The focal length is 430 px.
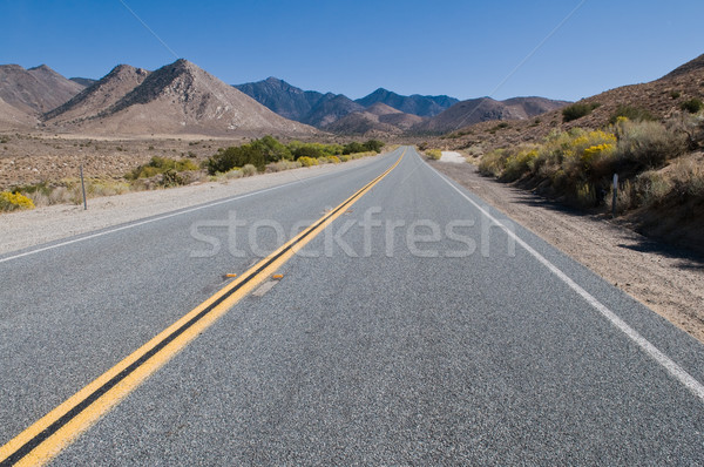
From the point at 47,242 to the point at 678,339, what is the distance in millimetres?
9357

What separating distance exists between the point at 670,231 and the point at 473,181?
47.1 ft

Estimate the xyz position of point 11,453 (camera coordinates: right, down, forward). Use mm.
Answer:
(-1835, 1184, 2340)

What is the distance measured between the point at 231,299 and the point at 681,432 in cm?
389

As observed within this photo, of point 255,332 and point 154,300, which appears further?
point 154,300

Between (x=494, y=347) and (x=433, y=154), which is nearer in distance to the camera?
(x=494, y=347)

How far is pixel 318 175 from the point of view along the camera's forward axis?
26859 millimetres

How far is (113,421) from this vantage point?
2613 mm

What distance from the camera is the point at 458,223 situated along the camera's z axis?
31.7 feet

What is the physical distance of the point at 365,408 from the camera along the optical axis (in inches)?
109

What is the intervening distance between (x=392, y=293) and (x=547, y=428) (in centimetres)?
255

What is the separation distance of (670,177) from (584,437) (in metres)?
9.75

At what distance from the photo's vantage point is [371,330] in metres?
3.97

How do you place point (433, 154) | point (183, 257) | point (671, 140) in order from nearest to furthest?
point (183, 257)
point (671, 140)
point (433, 154)

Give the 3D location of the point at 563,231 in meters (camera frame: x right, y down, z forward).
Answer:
(4.39, -0.04, 9.01)

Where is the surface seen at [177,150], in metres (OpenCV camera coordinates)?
(-25.91, -12.30, 64.62)

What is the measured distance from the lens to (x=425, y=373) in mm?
3213

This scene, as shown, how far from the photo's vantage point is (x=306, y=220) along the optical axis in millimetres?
9922

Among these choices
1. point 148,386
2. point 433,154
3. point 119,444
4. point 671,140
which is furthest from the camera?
point 433,154

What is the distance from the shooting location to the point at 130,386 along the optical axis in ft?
9.76

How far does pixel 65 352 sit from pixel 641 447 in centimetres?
408

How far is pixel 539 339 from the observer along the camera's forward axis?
148 inches

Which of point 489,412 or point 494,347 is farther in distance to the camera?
point 494,347
